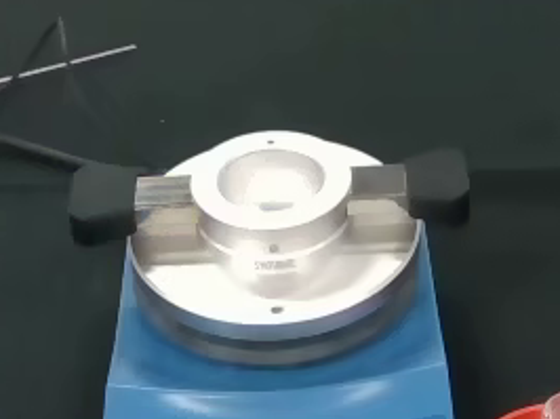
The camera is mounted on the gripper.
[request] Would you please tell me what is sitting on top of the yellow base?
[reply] The base is actually blue, and a round silver metal piece sits on top of it.
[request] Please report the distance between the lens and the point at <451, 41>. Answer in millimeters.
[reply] 925
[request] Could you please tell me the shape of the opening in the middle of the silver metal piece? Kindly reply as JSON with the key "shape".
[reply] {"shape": "round"}
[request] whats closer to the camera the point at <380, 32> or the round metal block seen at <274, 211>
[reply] round metal block seen at <274, 211>
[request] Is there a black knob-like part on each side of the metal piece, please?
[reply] Yes, there is a black knob-like part on both the left and right sides.
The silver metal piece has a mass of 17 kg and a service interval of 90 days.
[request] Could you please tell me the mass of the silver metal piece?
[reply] Its mass is 17 kg.
